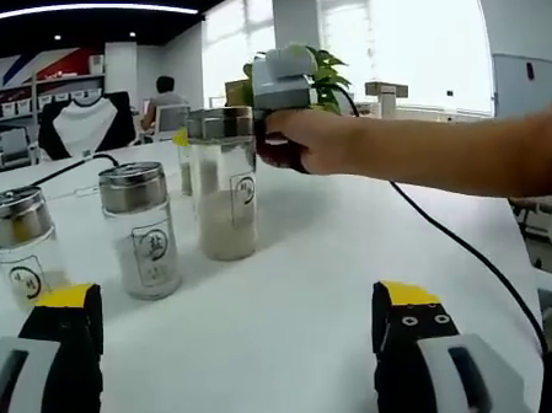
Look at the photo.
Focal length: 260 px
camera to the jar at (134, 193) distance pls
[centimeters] 14.4 cm.
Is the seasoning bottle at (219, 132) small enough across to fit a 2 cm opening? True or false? False.
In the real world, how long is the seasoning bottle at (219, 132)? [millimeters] 120 mm.
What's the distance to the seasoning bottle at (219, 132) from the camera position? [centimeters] 18.8 cm.
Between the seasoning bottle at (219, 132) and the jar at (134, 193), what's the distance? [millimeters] 77 mm.
